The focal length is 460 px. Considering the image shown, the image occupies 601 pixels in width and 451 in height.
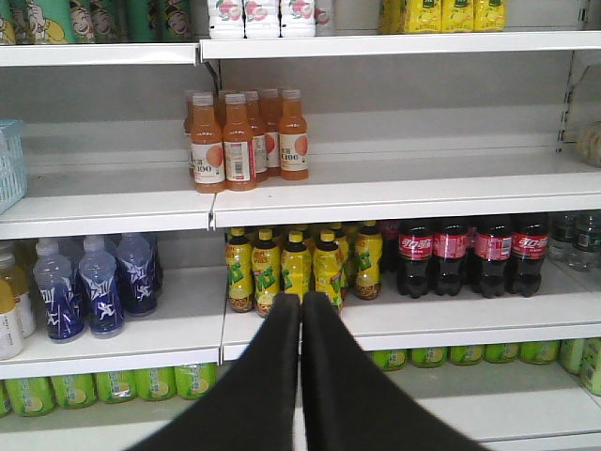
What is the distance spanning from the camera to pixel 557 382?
1.209 m

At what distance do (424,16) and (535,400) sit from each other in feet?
3.090

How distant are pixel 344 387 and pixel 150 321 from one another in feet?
3.494

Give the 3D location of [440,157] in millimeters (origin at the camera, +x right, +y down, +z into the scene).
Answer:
(372, -141, 1214)

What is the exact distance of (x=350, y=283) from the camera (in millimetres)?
1153

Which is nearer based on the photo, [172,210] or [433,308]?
[172,210]

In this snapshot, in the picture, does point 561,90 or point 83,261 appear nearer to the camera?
point 83,261

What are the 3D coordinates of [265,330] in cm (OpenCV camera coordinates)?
(-0.7, 2.4, 9.4)

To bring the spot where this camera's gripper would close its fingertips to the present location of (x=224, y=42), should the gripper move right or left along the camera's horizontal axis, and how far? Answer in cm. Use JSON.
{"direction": "left", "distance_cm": 11.9}

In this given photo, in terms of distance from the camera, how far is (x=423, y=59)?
44.32 inches

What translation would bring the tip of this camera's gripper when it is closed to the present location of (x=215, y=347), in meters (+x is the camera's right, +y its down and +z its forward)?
(-0.171, 0.253, 0.851)

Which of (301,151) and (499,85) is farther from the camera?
(499,85)

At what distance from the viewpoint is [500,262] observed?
3.563ft

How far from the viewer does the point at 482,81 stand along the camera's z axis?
117.1 centimetres

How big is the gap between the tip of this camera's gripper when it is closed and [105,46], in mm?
755

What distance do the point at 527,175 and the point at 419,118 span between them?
0.973 feet

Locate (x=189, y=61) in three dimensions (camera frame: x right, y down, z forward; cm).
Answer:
(-17.8, -24.6, 76.5)

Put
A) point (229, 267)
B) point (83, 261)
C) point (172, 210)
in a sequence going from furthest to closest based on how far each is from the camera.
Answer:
point (229, 267) → point (83, 261) → point (172, 210)

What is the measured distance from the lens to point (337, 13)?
3.577 feet

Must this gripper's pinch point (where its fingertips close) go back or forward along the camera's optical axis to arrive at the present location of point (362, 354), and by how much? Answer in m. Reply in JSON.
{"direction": "back", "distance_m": 0.033}

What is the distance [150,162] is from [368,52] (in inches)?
25.07

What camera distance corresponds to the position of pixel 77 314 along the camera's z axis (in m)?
1.004

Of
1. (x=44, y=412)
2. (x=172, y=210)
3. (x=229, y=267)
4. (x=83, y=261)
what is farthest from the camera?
(x=44, y=412)

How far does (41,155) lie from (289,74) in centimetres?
63.3

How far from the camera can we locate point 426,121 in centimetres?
119.5

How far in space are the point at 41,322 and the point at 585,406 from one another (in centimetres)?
128.7

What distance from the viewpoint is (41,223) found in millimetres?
839
